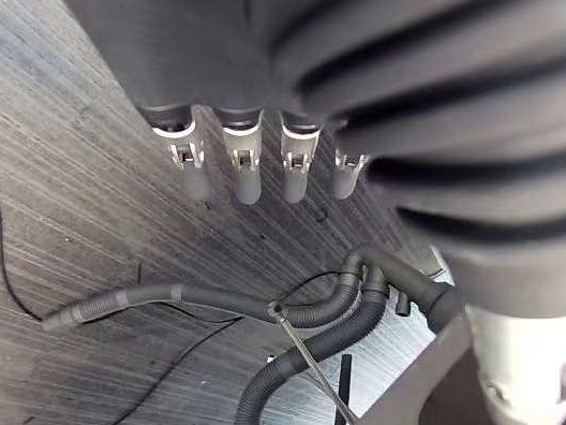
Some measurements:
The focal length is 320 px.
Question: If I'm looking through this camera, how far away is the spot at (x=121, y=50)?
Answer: 77 mm

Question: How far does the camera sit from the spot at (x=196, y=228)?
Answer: 711 mm

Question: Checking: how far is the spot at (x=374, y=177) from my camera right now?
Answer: 77 mm

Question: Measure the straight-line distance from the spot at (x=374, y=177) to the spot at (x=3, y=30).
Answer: 588 mm

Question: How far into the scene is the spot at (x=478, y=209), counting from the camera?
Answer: 59 mm

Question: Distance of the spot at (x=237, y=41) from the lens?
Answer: 68 mm

